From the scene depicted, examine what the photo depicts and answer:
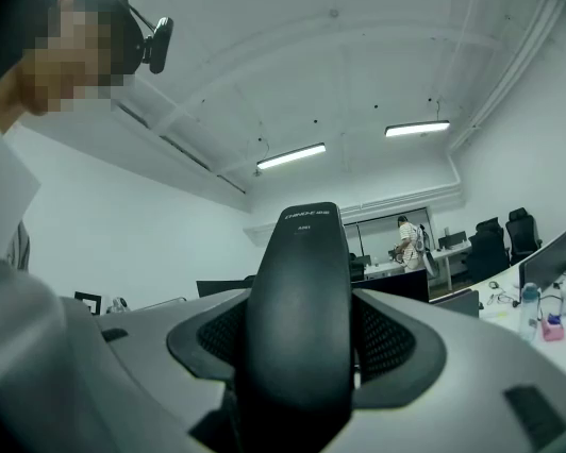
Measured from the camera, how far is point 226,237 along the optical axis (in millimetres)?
3391

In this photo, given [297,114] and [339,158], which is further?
[339,158]

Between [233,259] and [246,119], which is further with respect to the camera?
[233,259]

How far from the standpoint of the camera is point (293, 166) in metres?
3.739

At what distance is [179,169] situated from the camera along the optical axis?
8.677 ft

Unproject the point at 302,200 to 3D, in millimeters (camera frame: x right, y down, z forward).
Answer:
(484, -646, 3917)

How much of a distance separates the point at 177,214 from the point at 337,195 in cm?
327.3

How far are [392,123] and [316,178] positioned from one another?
208.5 cm

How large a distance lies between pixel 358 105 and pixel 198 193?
334.1 centimetres

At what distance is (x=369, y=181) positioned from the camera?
3263 mm

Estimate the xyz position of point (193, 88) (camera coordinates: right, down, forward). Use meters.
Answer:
(-1.306, -1.859, 1.656)

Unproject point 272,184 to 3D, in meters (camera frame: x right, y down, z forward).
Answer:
(-0.287, -1.144, 4.302)

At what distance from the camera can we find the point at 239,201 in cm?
427.5

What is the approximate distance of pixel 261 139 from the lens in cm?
285.9

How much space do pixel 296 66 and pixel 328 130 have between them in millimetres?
1291

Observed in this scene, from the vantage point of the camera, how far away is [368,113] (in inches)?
86.45

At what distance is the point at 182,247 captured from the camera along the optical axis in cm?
239.6

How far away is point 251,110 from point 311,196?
2.324 meters

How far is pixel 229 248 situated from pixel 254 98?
2.838m

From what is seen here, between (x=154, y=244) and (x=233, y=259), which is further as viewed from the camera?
(x=233, y=259)

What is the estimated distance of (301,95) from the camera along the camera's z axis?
1.950 m
